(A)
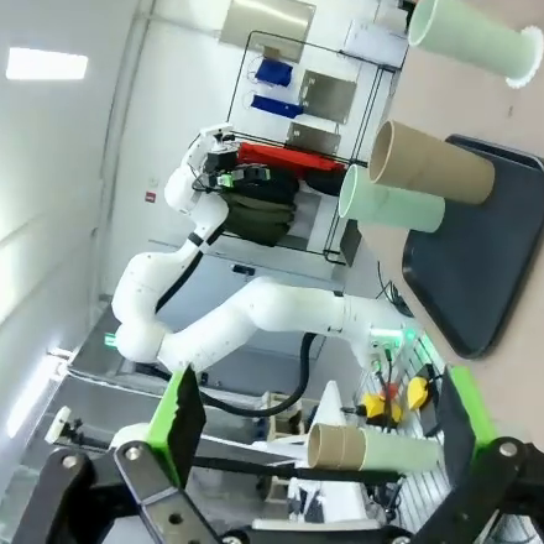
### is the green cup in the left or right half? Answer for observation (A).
Right

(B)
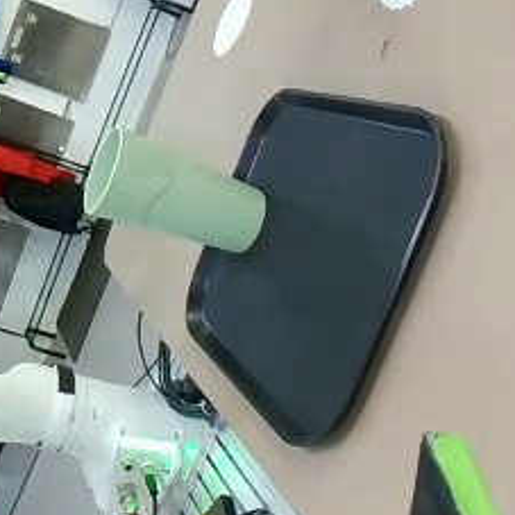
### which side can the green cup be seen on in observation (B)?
Left

